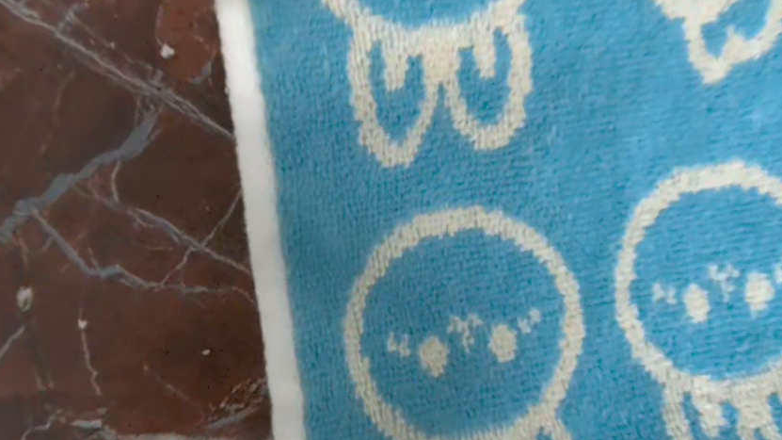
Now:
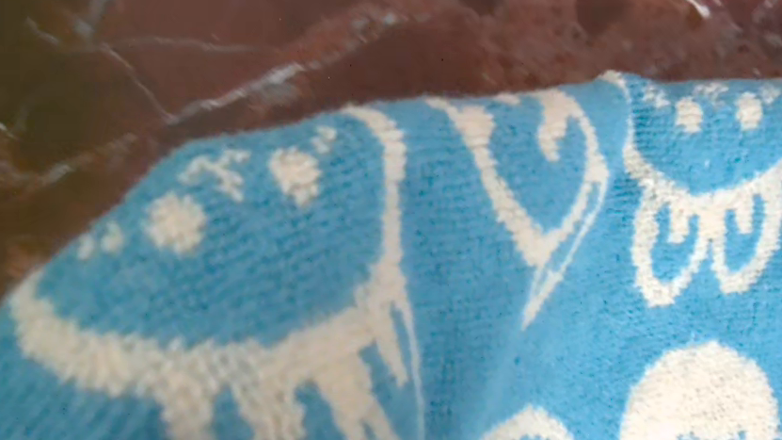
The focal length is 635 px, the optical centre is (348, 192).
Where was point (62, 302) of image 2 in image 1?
moved
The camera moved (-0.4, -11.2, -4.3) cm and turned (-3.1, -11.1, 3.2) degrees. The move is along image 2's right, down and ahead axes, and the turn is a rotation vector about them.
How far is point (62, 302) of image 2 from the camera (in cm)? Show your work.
Match in image 1: it moved, so can't triangulate
Depth ~ 6.3 cm
